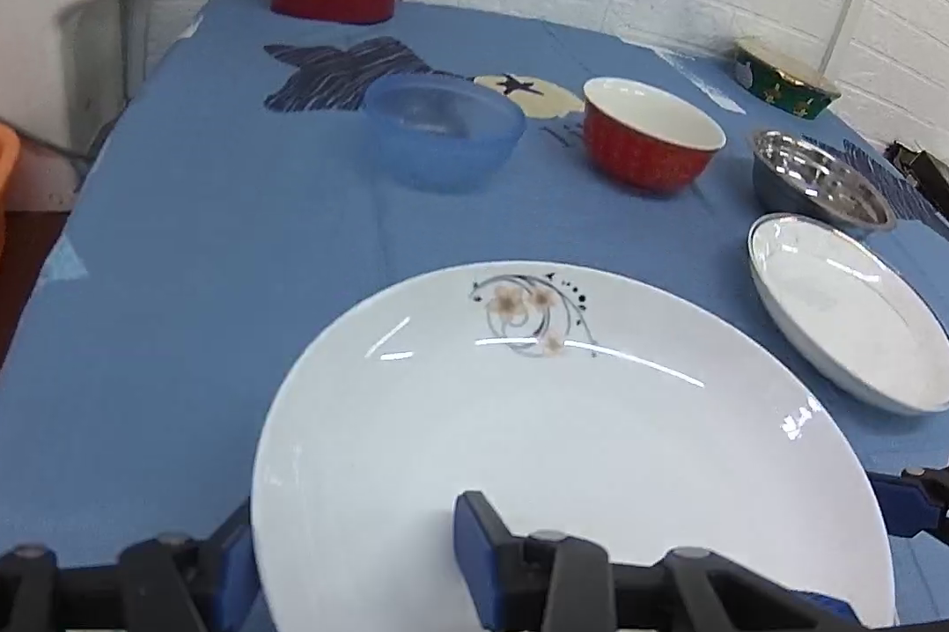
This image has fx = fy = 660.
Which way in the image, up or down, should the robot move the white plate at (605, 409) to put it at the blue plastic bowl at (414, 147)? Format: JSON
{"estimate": "up"}
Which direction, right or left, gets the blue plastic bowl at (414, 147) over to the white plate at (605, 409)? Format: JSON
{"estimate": "right"}
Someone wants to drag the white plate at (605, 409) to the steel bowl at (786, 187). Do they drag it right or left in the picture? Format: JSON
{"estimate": "right"}
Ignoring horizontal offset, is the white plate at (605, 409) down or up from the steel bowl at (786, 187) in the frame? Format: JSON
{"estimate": "down"}
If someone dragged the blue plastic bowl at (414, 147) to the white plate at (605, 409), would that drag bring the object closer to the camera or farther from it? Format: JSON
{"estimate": "closer"}
